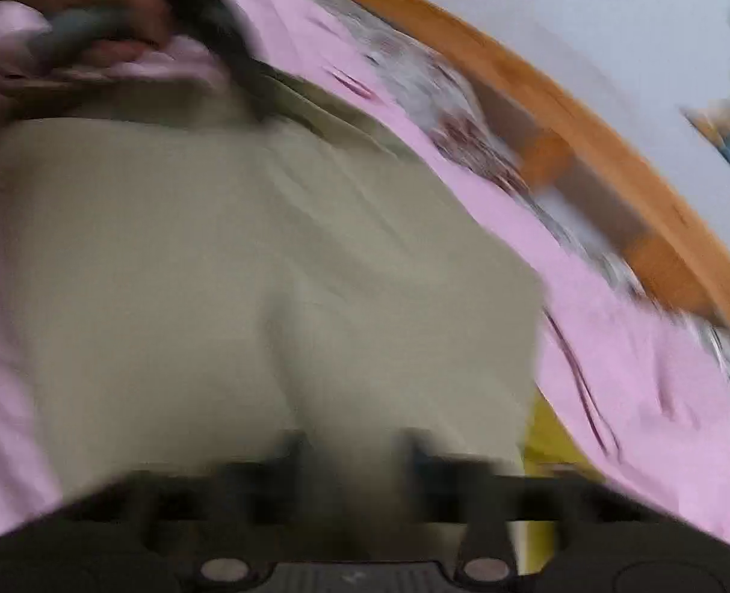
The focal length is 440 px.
The depth at the rail at <561, 91> is 47.9 centimeters.
From the camera's viewpoint, the closer of the spot at <472, 31> and the spot at <670, 237> is the spot at <670, 237>.
In the real scene, the rail at <561, 91> and the spot at <55, 537> are separated by 60.1 centimeters, point to point.
Measured from the camera, the closer of the spot at <667, 238> and the spot at <691, 429> is the spot at <691, 429>.
Looking through the camera, the spot at <55, 537> is about 5.0 centimeters away.
Between the spot at <558, 86> and the spot at <595, 278>, the distance is 26.4 centimeters.
